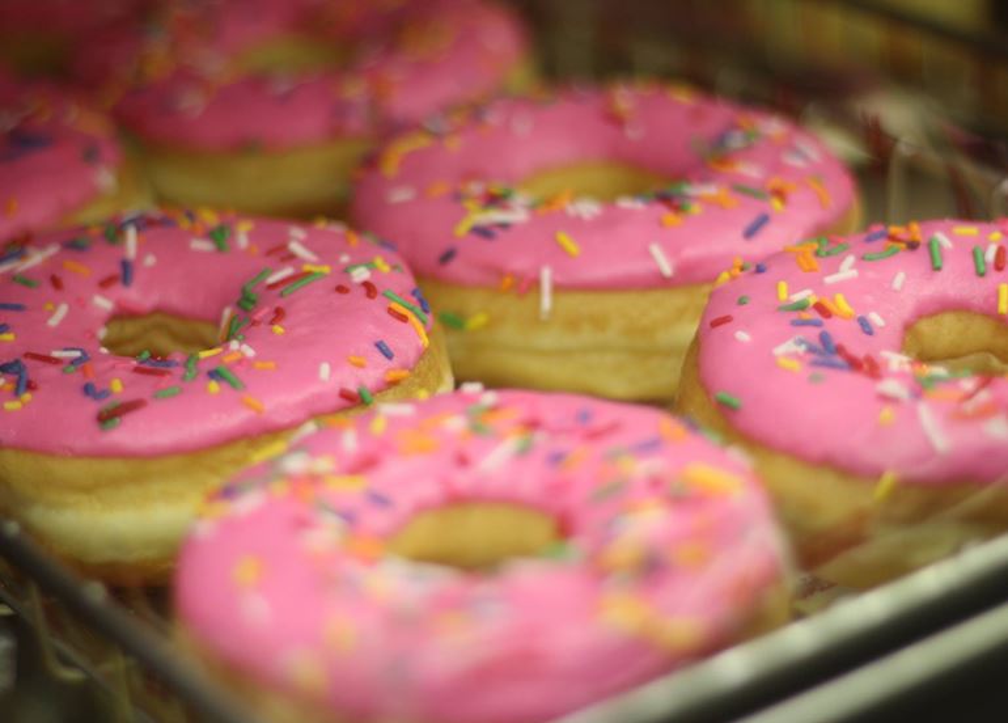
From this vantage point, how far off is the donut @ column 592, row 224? 39.5 cm.
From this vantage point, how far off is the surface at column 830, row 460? 32.2 cm.
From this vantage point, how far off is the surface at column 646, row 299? 38.8 cm.
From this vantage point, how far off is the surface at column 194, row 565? 29.6 cm.
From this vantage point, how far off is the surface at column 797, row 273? 36.0 cm.
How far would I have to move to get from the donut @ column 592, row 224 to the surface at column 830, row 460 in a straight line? 8.8 cm.
